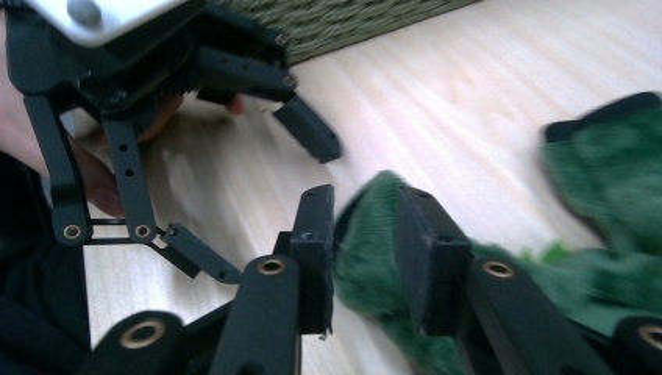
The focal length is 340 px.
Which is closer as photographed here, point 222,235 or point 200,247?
point 200,247

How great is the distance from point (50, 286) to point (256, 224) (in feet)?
0.630

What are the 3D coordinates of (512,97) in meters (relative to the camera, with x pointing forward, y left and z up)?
(0.220, -0.119, 0.058)

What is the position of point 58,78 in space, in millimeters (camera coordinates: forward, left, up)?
(123, 99, 40)

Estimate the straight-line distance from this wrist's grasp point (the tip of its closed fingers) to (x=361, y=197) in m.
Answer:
0.049

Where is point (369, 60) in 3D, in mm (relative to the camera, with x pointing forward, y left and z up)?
(252, -29, 95)

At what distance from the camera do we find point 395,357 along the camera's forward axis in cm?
14.5

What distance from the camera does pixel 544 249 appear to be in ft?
0.540

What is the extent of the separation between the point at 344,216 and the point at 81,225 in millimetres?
106

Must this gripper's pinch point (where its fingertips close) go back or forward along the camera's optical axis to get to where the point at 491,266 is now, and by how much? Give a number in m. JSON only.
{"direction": "back", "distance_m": 0.046}

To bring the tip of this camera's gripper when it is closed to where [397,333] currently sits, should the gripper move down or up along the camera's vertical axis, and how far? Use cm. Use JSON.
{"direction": "down", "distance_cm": 5.1}

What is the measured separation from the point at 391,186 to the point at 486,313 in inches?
4.00

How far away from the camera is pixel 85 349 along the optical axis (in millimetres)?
229

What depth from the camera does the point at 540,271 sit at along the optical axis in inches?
4.68

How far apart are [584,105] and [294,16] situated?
0.194 m

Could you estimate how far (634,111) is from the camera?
154mm

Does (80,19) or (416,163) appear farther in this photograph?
(416,163)

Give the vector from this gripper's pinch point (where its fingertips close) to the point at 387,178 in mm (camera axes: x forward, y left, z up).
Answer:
(48, -18, 10)

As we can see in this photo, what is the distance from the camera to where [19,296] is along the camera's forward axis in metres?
0.248

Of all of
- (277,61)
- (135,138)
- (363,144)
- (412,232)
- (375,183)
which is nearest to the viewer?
(412,232)

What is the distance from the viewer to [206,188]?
0.202 m

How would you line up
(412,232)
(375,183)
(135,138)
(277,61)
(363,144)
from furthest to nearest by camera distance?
(363,144), (277,61), (375,183), (135,138), (412,232)

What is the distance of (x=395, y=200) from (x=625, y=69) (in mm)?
202

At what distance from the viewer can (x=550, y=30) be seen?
25.5 centimetres

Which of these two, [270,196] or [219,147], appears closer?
[270,196]

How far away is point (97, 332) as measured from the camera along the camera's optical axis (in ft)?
0.531
